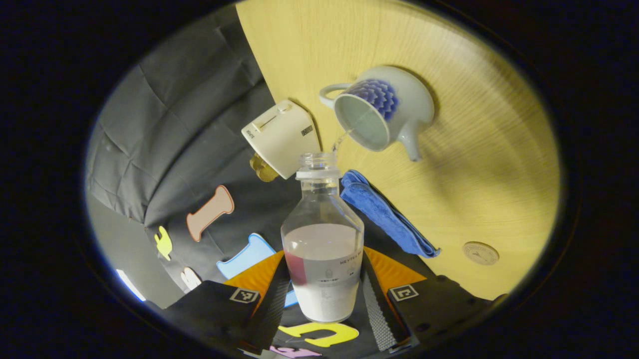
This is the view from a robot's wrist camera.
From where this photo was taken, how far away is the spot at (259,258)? 501 millimeters, roughly.
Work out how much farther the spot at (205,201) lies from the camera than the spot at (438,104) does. By about 466 millimeters.
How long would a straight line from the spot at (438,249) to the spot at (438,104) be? About 405 millimeters.
